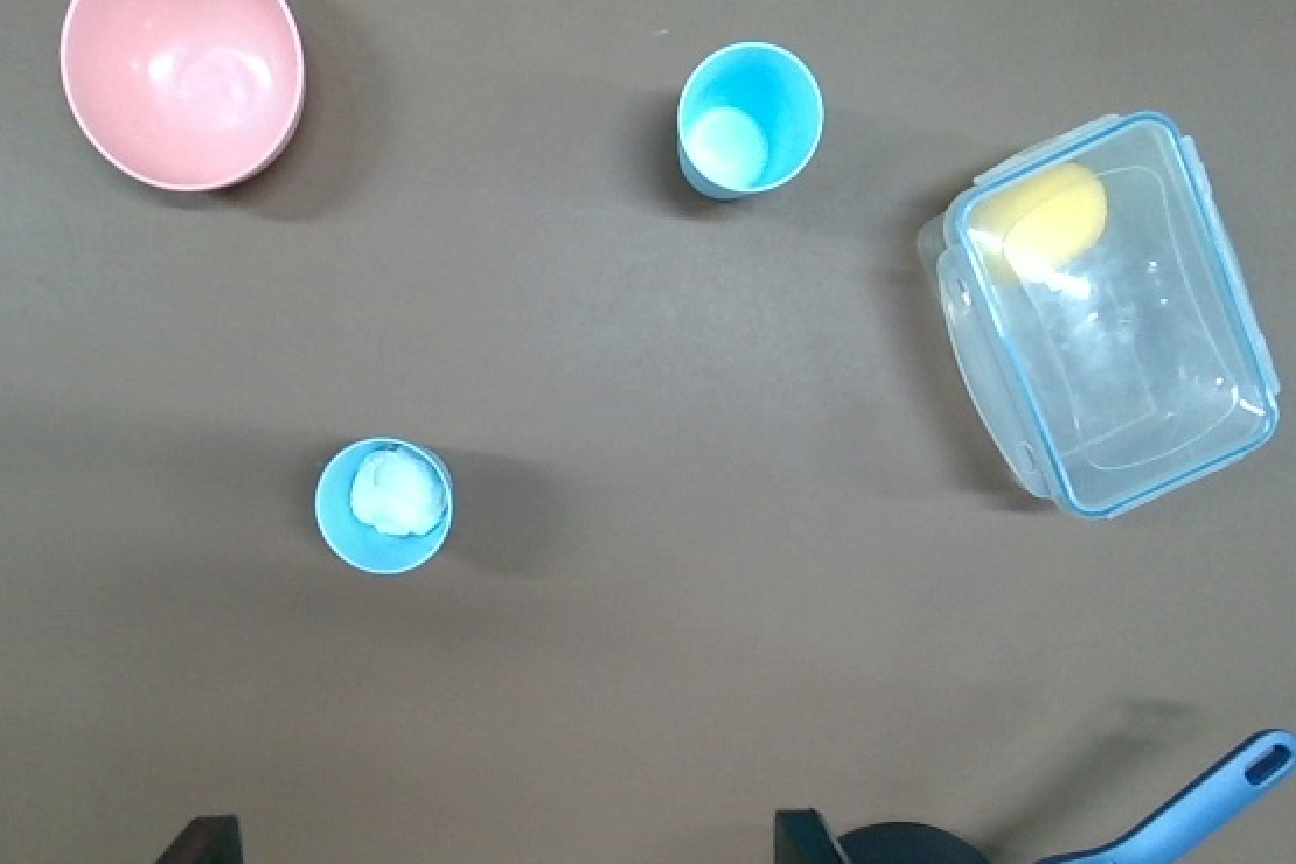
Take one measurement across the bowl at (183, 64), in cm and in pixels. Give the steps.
True size ≈ 13.1 cm
Edges: (61, 61), (302, 61)
Size in the image = 302 - 61 = 241 px
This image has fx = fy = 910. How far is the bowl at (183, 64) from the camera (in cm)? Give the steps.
Distance from the camera = focal length * true size / size in the image = 910 * 13.1 / 241 = 49.5 cm
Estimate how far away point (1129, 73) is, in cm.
54.6
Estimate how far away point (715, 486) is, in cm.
58.4
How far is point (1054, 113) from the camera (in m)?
0.550
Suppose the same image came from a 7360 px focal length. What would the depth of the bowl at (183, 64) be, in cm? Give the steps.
Distance from the camera = focal length * true size / size in the image = 7360 * 13.1 / 241 = 400.1 cm
